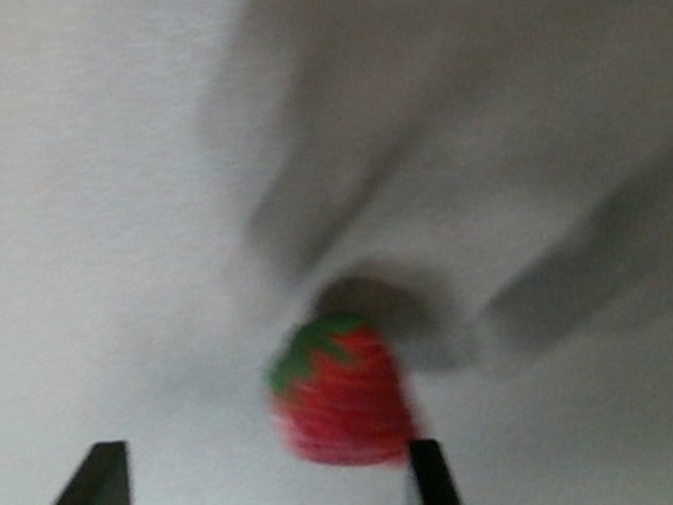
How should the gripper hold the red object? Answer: Gently, by its sides
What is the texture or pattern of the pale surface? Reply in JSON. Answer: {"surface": "pale", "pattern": "plain"}
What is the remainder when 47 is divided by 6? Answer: It is five
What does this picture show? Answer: A slightly blurry strawberry sits on a plain pale surface near two dark gripper tips, with soft shadows around it.
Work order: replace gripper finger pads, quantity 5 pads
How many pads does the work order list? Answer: The work order lists 5 pads.
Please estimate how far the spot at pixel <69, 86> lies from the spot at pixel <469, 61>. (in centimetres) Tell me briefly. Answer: roughly 8.3 centimeters
